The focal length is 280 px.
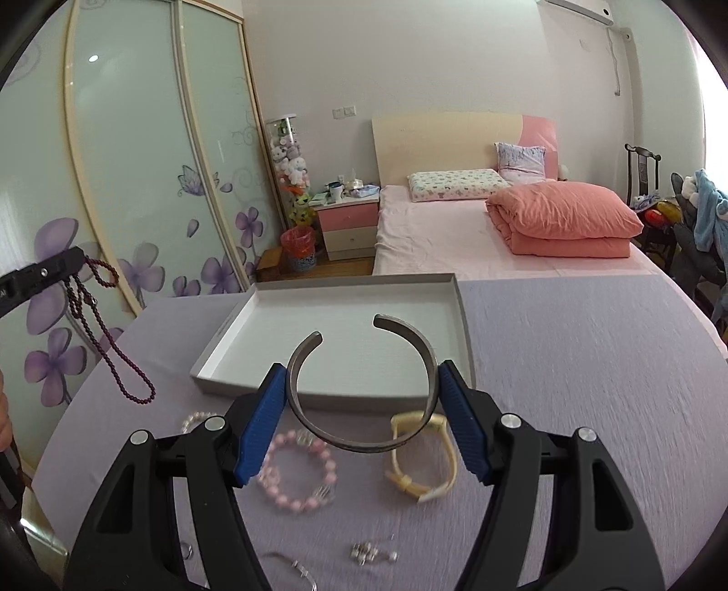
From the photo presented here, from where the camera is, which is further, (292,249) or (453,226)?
(292,249)

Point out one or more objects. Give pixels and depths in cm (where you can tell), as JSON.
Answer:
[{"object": "necklace", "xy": [109, 337]}, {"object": "silver open cuff bangle", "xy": [362, 387]}, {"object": "tray", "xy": [460, 318]}, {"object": "yellow watch", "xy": [423, 459], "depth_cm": 20.9}, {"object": "pink bead bracelet", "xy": [296, 473]}]

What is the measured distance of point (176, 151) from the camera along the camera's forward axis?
3.539 feet

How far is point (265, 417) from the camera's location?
3.21 inches

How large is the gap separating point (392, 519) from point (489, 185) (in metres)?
1.808

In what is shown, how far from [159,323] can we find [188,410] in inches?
11.06

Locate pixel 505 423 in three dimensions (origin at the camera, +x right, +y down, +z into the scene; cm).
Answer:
(4.0, 3.6, 6.6)

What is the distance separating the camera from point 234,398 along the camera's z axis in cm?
29.0

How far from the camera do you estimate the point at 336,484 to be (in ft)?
0.659

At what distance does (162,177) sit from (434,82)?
1.902 m

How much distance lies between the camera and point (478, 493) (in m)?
0.171

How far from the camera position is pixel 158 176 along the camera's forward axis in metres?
0.992

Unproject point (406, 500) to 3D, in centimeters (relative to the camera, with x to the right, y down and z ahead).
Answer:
(3.4, 16.5, 18.0)

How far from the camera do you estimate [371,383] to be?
0.949ft

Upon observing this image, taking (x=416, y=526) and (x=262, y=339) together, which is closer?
(x=416, y=526)

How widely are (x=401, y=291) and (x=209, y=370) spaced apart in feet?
0.957

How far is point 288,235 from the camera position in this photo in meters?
2.077

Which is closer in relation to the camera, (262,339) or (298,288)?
(262,339)
